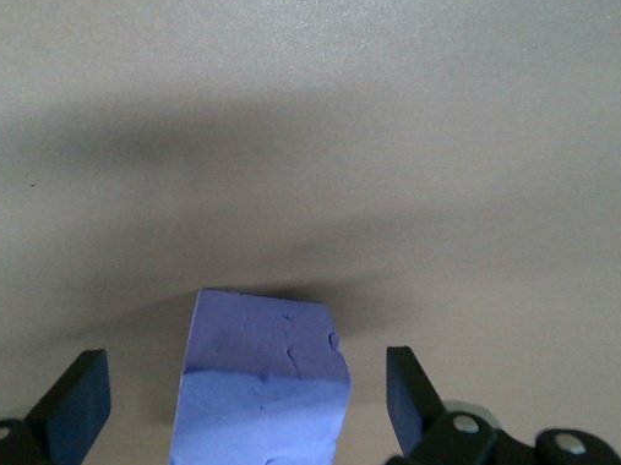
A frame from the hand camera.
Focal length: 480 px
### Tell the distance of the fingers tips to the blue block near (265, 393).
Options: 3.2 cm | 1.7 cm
1.7 cm

